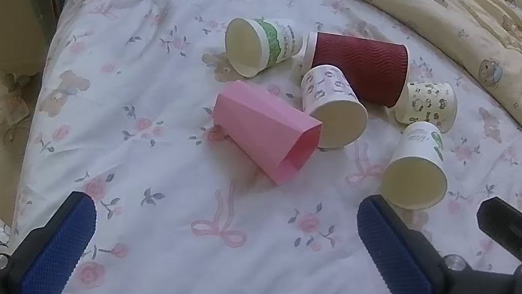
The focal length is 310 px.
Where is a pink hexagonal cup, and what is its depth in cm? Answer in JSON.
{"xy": [267, 132], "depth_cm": 26.6}
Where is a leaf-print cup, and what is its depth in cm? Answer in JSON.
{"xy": [418, 170], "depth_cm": 25.0}
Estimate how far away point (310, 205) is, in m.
0.280
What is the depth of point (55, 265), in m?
0.074
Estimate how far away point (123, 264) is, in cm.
20.9
